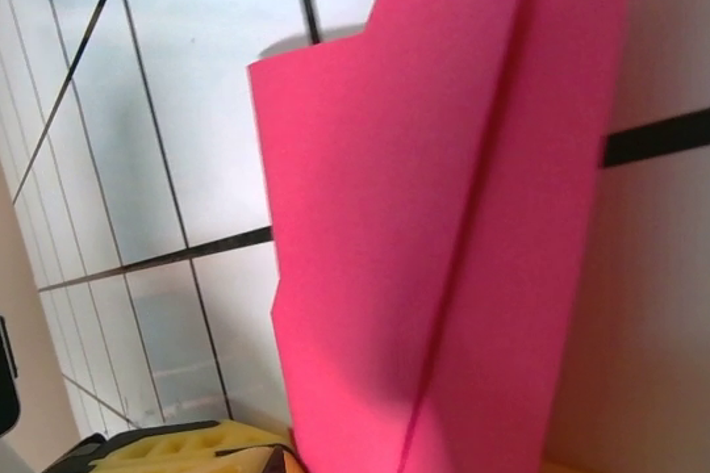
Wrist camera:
The sideways correction needed to align the end effector with the pink sheet at (431, 157) is 0.9 centimetres to the right.
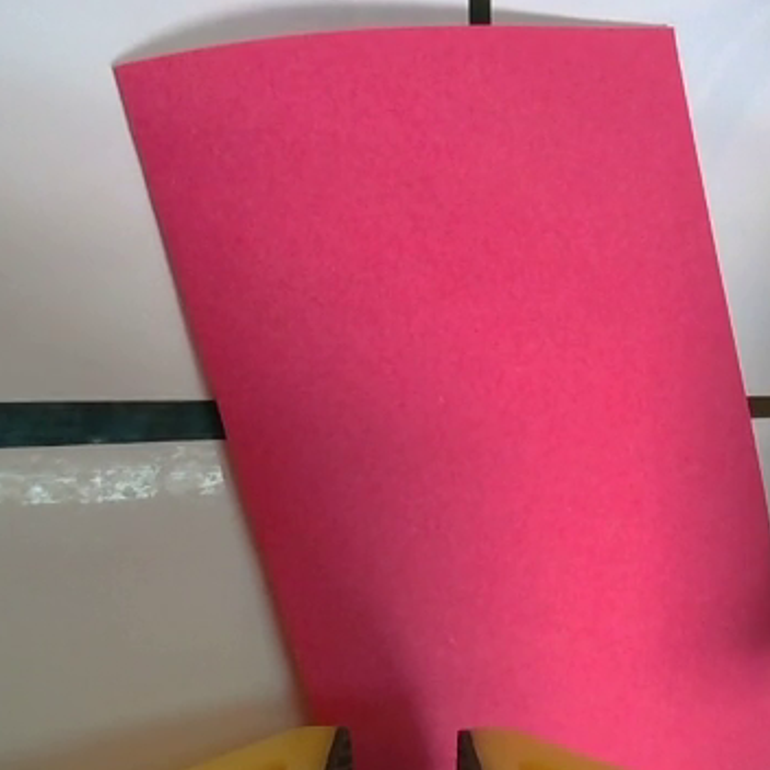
The sideways correction needed to align the end effector with the pink paper sheet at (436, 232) is 0.4 centimetres to the right.
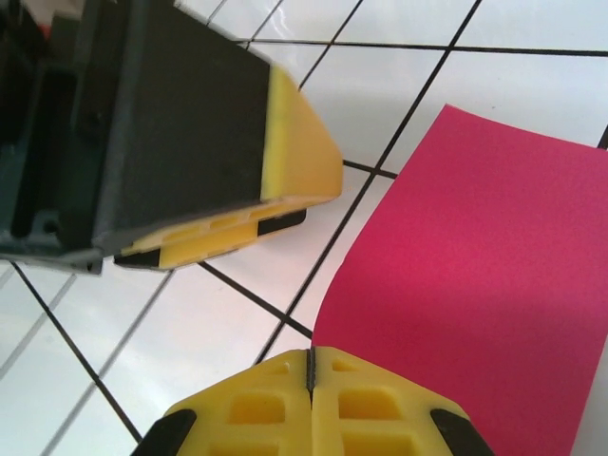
The sideways correction needed to align the end effector with the pink paper sheet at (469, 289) is 6.9 centimetres to the right.
